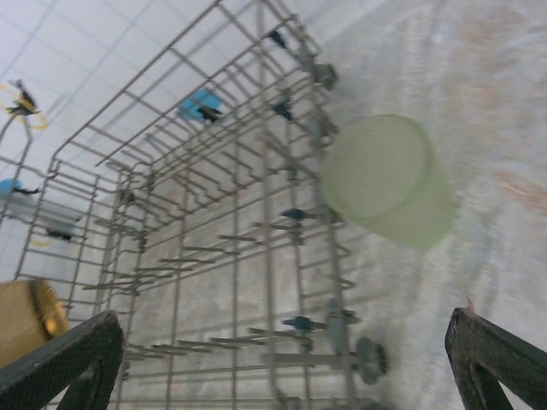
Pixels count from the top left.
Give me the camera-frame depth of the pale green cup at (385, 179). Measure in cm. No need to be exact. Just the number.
22
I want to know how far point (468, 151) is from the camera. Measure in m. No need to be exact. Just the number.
0.30
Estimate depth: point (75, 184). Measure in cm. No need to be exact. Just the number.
80
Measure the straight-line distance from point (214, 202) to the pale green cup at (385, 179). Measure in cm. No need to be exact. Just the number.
35
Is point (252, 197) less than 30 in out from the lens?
yes
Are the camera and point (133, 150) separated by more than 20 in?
yes
